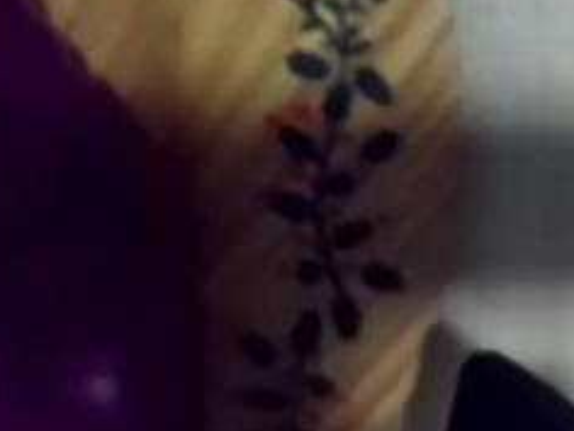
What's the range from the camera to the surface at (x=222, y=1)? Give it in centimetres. 16.9 centimetres.
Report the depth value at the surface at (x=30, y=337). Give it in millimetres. 137 millimetres.
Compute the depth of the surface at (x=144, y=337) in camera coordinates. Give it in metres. 0.148 metres.
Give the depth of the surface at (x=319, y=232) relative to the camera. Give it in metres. 0.176 metres.
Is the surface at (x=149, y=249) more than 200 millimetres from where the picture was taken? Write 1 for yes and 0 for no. 0
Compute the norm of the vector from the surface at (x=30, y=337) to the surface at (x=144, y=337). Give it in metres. 0.019 metres.
